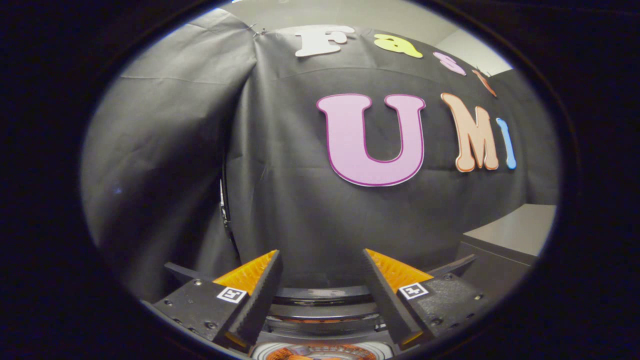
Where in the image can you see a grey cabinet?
[515, 235]

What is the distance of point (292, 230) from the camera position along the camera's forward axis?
0.395 meters

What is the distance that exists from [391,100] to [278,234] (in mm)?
517

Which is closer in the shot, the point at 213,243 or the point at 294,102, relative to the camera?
the point at 213,243

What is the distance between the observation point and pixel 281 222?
39.4 centimetres

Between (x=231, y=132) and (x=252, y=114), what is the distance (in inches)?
3.18

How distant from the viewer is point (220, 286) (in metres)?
0.065

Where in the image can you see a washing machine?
(320, 300)

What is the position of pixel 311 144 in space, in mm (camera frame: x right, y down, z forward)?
(-34, -125, 407)

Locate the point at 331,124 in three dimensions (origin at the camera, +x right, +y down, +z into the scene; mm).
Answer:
(17, -184, 398)

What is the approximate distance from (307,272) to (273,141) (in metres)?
0.422

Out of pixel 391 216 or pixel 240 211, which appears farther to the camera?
pixel 391 216

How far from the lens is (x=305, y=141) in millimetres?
407

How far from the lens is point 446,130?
357mm

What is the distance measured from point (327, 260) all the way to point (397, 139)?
411 mm

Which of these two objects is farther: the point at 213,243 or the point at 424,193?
the point at 424,193

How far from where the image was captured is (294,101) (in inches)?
16.11

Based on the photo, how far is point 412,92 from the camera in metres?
0.361

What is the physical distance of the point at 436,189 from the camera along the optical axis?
37.7cm
